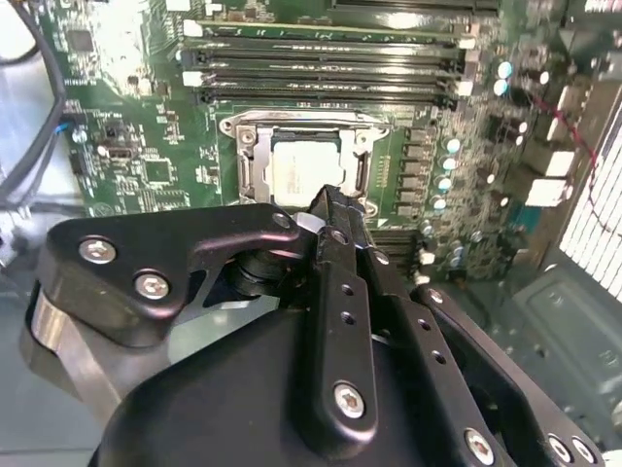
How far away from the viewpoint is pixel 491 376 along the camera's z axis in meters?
0.10

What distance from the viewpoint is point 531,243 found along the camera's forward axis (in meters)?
0.27

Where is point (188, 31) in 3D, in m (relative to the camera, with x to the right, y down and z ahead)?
(-0.059, -0.097, 0.185)

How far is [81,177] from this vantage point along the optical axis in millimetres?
240

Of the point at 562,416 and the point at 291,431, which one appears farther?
the point at 562,416

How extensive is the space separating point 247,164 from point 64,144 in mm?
118

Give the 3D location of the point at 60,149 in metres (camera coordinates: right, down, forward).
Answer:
(-0.158, -0.052, 0.243)

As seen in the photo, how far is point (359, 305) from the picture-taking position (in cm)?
8.8

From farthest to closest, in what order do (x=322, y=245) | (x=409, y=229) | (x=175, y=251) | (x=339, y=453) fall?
(x=409, y=229), (x=322, y=245), (x=175, y=251), (x=339, y=453)

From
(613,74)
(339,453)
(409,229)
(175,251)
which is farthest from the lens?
(409,229)

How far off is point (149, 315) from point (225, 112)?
0.18 meters

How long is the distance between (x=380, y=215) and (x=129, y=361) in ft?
0.72

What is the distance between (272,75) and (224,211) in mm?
140

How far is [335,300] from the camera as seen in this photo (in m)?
0.09

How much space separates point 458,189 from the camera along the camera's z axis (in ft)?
0.86

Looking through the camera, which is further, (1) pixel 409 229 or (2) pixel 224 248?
(1) pixel 409 229

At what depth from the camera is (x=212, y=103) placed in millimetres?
222

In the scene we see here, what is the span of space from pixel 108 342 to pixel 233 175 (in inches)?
7.41

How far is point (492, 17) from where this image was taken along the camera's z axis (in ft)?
0.66

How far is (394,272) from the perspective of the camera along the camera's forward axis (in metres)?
0.12

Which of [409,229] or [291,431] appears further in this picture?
[409,229]

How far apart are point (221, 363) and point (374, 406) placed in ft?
0.09

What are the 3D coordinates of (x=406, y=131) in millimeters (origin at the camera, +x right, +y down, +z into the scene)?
(60, -62, 239)
